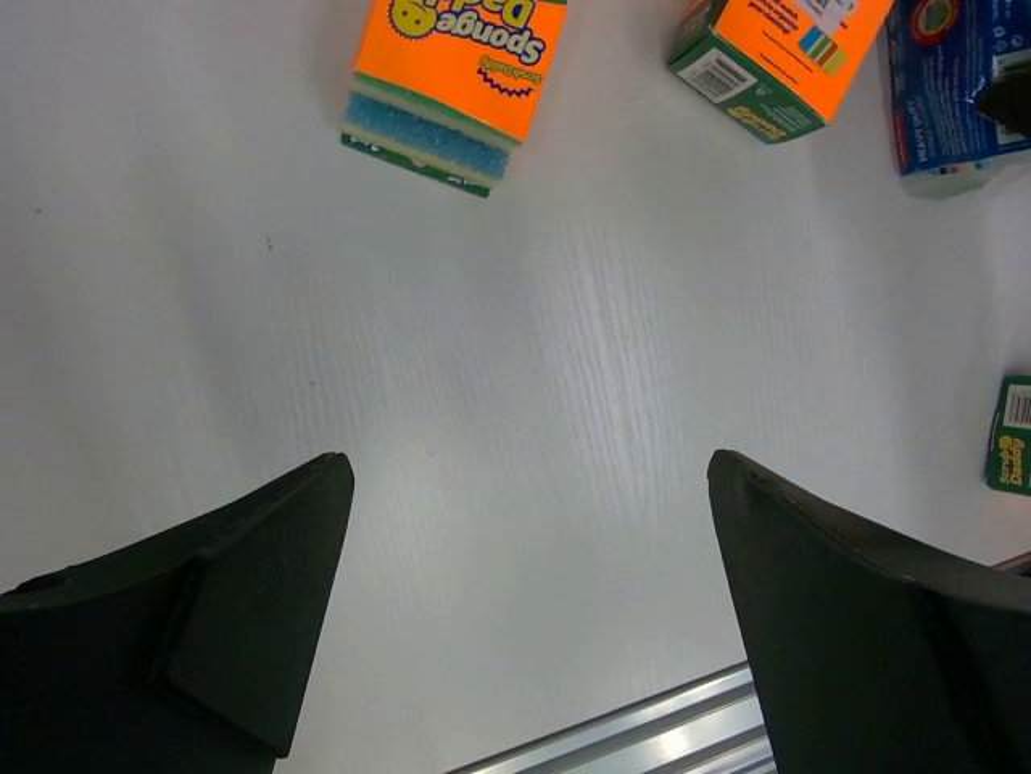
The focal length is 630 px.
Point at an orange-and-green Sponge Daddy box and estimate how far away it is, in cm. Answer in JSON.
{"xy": [775, 63], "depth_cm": 27.0}
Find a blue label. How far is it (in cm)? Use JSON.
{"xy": [951, 47], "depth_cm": 30.7}
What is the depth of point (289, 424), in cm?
28.1
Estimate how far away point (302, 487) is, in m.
0.12
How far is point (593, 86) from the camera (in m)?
0.30
